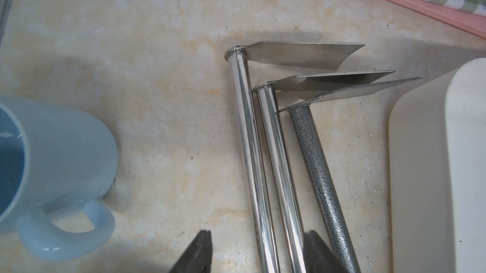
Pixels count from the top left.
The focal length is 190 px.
The blue mug near (48, 169): how do the jaws need to move on all three axes to get there (cm)? A rough figure will do. The move is 13cm left, 1cm up and 4cm forward.
